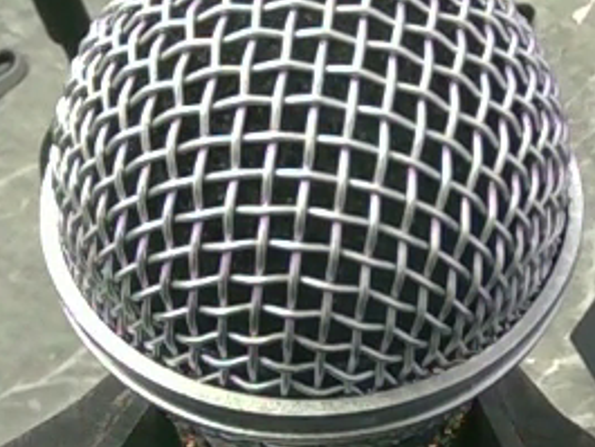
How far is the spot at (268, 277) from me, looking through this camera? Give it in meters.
0.079 meters
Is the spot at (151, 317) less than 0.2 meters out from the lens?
Yes
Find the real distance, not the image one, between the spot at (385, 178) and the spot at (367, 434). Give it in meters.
0.024 meters
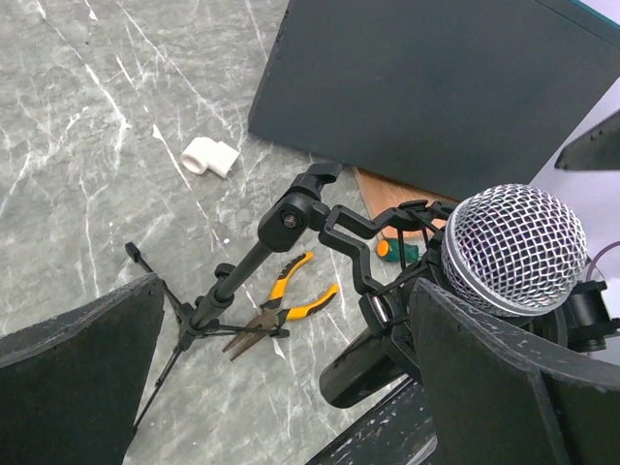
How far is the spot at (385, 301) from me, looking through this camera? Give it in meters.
0.173 meters
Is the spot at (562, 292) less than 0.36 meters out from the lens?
Yes
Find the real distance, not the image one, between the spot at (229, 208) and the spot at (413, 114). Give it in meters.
0.272 meters
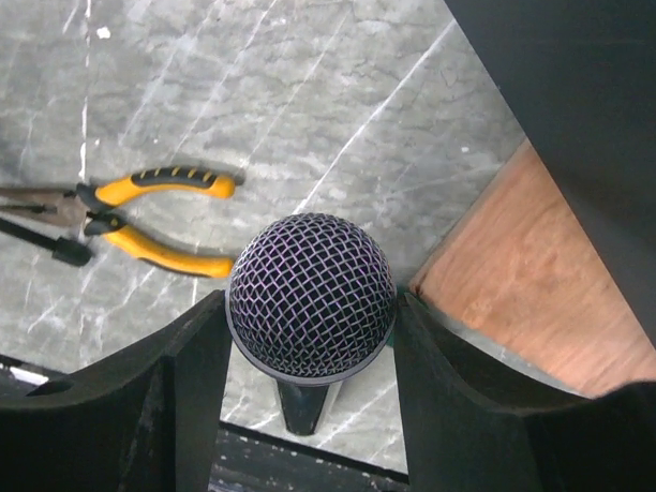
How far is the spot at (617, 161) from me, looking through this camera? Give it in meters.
0.176 meters
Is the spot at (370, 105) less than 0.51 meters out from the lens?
Yes
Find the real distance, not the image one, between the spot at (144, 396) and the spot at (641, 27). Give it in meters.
0.157 meters
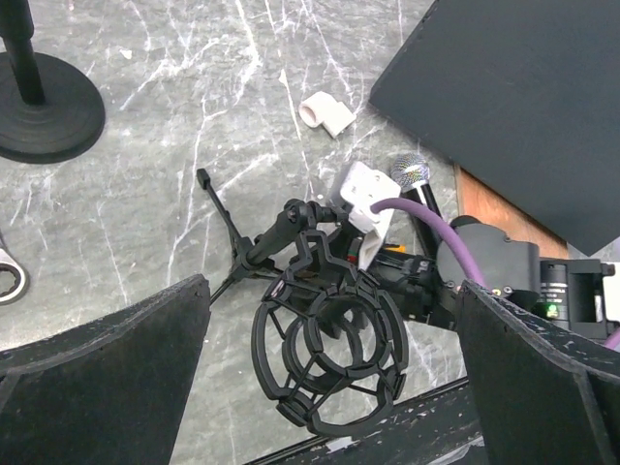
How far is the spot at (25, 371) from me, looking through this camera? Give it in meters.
0.071 meters
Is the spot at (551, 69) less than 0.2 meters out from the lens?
No
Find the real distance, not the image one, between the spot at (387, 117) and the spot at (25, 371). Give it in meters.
0.577 meters
